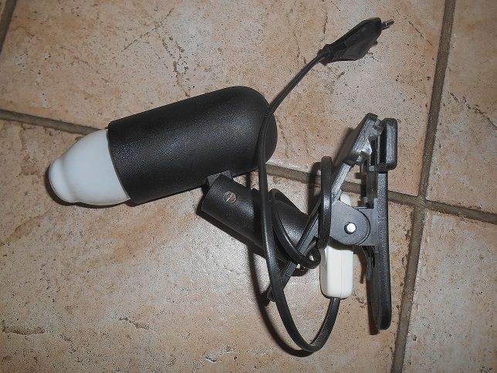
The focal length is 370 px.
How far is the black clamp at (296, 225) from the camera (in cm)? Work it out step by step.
Edge pixels: (376, 115), (376, 329)
Physical size: about 14.0 cm
Size in pixels = 329 - 115 = 214 px
Distance from the camera = focal length * physical size / size in pixels = 370 * 14.0 / 214 = 24.2 cm
